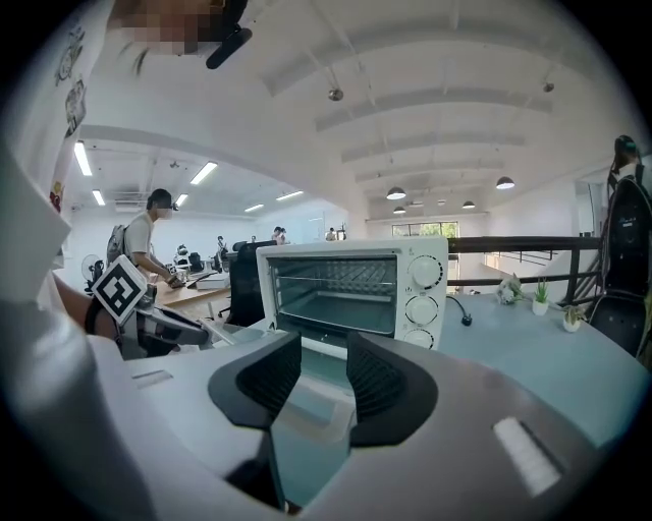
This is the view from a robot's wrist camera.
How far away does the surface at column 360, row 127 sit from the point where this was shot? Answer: The surface at column 360, row 127 sits about 287.8 centimetres away.
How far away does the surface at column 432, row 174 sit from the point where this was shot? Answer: The surface at column 432, row 174 sits about 410.3 centimetres away.
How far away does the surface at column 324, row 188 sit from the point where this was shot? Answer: The surface at column 324, row 188 sits about 349.4 centimetres away.
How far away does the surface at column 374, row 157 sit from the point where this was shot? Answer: The surface at column 374, row 157 sits about 383.5 centimetres away.
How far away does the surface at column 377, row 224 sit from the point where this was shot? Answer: The surface at column 377, row 224 sits about 577.3 centimetres away.
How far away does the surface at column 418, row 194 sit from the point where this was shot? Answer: The surface at column 418, row 194 sits about 500.9 centimetres away.
